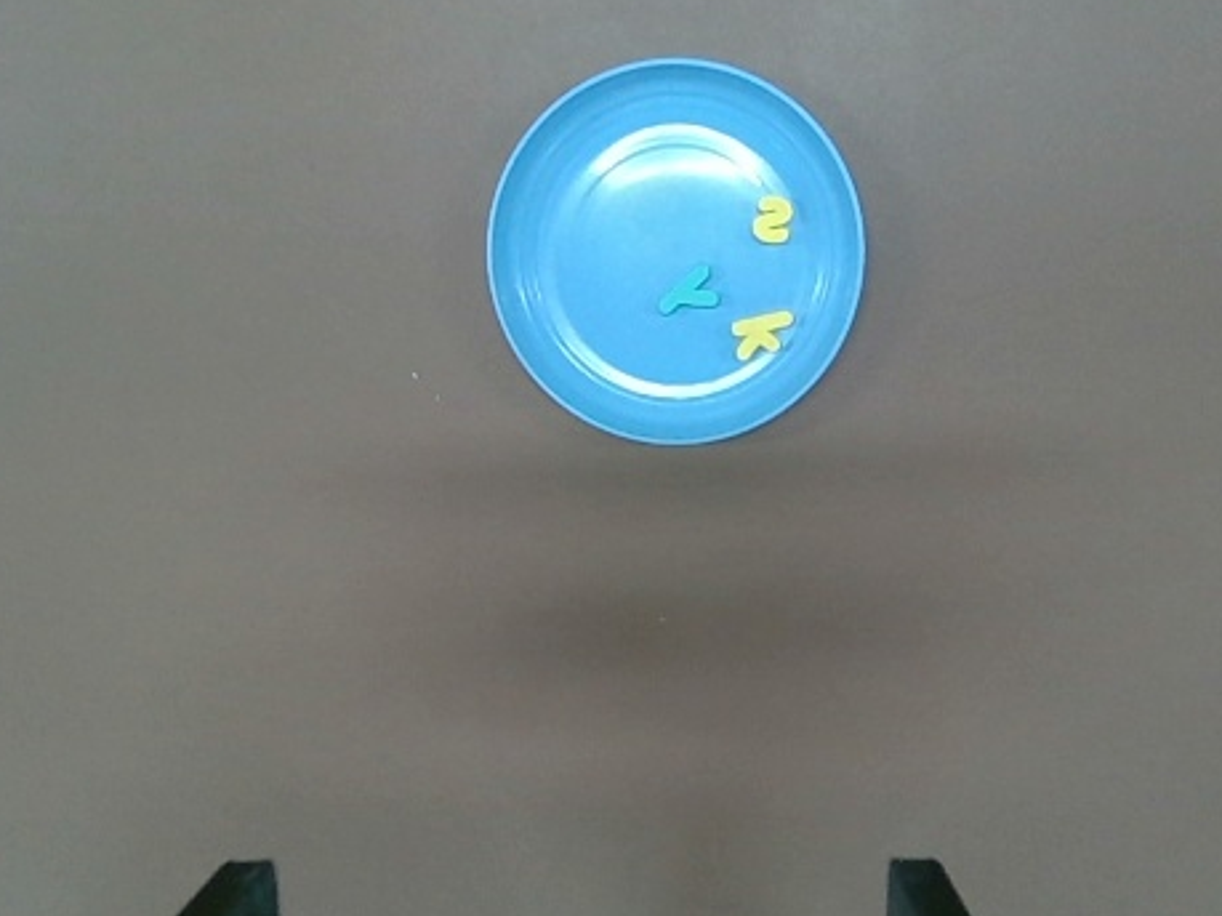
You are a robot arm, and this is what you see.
### What's the actual width across the blue plate? Give it in cm. Roughly is fine. Spell it out.
Twenty centimetres

